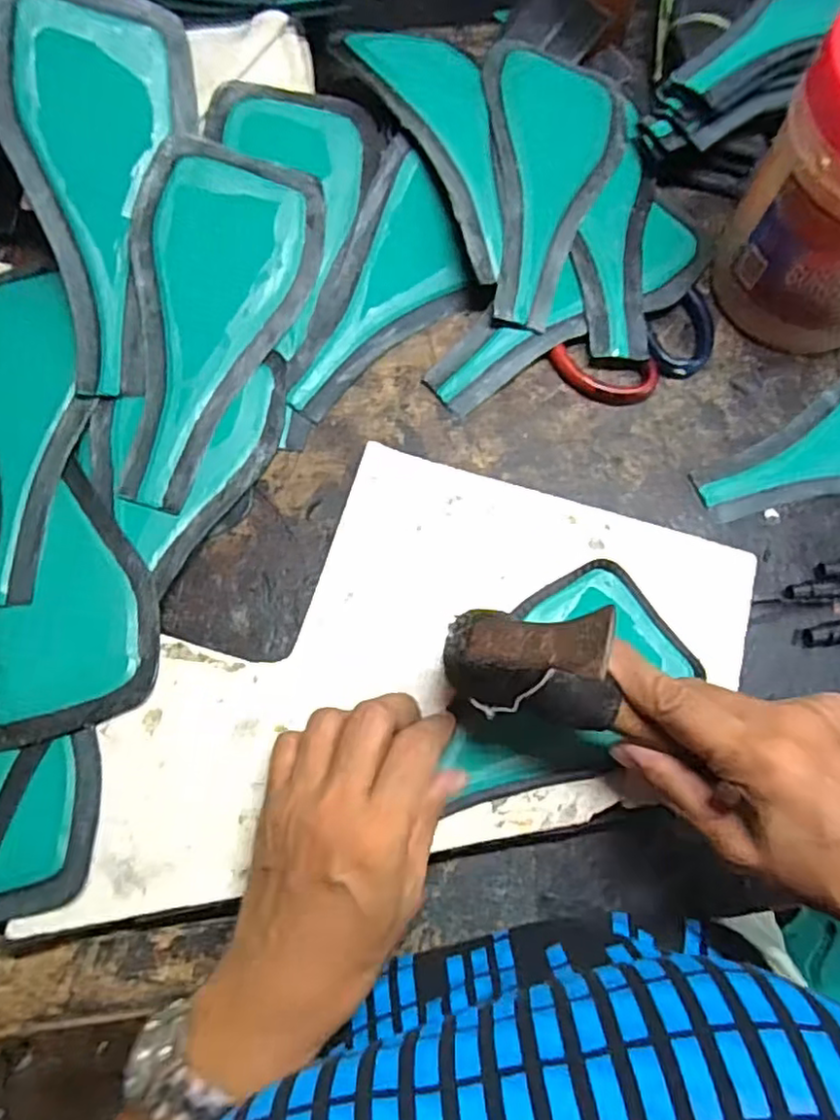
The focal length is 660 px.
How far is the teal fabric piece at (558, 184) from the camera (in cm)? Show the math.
Edges: (530, 48), (542, 330)
Actual size ≈ 18.2 cm
Size in pixels = sqrt((542 - 530)^2 + (330 - 48)^2) = 282 px
Depth = focal length * actual size / size in pixels = 660 * 18.2 / 282 = 42.6 cm
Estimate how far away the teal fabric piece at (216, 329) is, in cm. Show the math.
Edges: (255, 160), (131, 501)
Actual size ≈ 21.0 cm
Size in pixels = sqrt((255 - 131)^2 + (501 - 160)^2) = 363 px
Depth = focal length * actual size / size in pixels = 660 * 21.0 / 363 = 38.2 cm
